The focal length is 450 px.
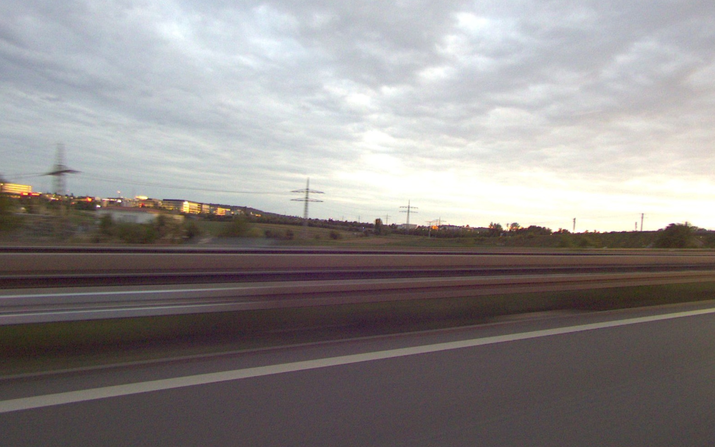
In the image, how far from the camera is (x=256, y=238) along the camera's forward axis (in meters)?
47.1

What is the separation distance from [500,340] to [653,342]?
2.49 metres

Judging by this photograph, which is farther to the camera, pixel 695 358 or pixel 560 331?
pixel 560 331

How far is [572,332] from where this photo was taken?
7.69 meters

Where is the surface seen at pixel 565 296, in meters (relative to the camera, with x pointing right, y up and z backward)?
(5.07, -1.72, -11.09)

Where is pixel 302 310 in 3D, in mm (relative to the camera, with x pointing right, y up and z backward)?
(-768, -1168, -6225)

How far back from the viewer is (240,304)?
19.6ft

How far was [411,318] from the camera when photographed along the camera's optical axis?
7.78 metres

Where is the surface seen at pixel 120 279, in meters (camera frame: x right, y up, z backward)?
(-4.27, -0.97, -7.91)

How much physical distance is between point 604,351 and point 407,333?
9.03 feet

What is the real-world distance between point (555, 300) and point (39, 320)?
983 cm

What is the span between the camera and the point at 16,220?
255 feet

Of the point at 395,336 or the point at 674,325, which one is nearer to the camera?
the point at 395,336

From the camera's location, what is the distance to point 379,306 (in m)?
8.45

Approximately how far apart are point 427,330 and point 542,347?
1.68 metres

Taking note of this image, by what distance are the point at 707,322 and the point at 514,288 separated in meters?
3.88

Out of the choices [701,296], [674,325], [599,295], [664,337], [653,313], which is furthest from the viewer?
[701,296]

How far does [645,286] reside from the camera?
1268cm

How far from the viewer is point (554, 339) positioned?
23.1 ft

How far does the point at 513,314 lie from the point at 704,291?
9010 mm

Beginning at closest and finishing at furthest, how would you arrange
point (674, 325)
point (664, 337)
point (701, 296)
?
point (664, 337)
point (674, 325)
point (701, 296)

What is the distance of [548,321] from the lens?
8.75 meters

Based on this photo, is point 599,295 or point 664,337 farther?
point 599,295
